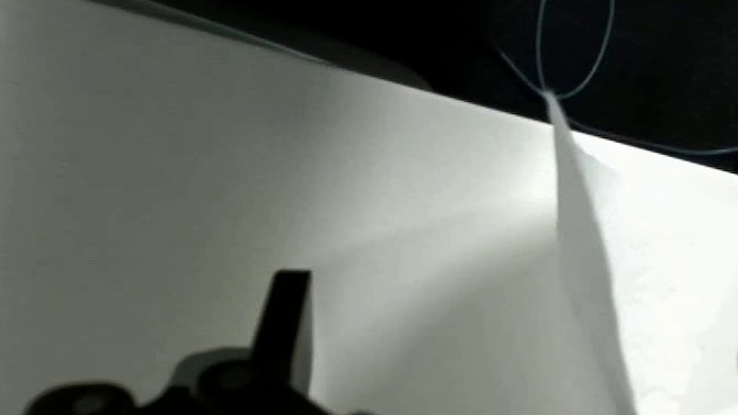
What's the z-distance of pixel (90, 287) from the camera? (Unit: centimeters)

30.8

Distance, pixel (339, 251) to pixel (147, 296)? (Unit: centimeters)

7.8

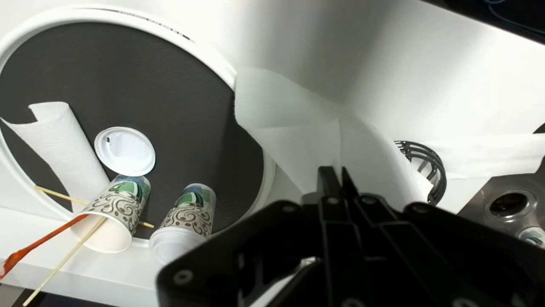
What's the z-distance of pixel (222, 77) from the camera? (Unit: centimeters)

41.3

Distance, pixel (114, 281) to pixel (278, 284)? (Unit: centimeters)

61.3

